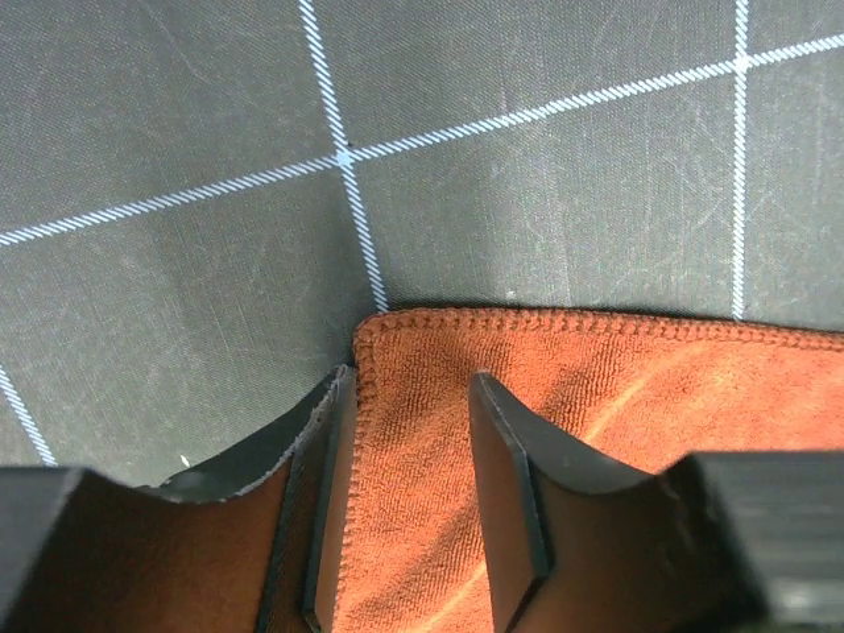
Question: What is the distance between the camera and the rust-brown towel at pixel x=652, y=389?
Answer: It's roughly 16.8 cm from the lens.

Question: Would the gripper have to move left or right to meet the rust-brown towel at pixel x=652, y=389?
Answer: Right, no doubt.

